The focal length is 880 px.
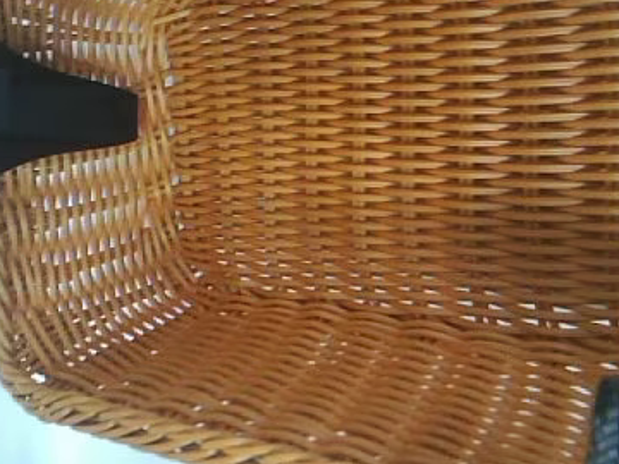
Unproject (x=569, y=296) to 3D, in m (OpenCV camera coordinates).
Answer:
(0.080, 0.020, 0.275)

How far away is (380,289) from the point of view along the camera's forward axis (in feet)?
1.05

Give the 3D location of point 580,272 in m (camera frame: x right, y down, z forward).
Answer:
(0.082, 0.012, 0.273)

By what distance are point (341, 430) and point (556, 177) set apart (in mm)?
102

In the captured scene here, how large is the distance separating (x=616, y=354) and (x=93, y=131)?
7.85 inches

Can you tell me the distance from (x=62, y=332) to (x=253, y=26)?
141mm

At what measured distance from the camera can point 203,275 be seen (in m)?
0.38

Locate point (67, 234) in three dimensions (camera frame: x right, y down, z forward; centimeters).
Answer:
(-9.6, 0.1, 34.9)

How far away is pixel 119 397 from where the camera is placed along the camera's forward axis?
0.31 m

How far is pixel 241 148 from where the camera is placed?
1.161ft

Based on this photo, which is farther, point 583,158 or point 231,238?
point 231,238

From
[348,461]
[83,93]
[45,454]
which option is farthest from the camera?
[45,454]

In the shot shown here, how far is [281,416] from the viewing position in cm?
27.7

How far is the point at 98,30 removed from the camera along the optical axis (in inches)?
13.75

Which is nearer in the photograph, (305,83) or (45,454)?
(305,83)

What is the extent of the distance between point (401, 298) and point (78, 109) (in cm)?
13.8

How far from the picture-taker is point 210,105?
36.2 cm

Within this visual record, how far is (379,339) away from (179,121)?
13.3cm

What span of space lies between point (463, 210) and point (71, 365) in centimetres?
15.9

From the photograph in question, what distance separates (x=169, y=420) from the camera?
0.922 feet

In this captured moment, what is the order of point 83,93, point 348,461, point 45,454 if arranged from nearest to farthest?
point 348,461
point 83,93
point 45,454

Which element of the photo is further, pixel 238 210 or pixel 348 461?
pixel 238 210

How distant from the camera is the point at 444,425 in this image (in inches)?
10.09
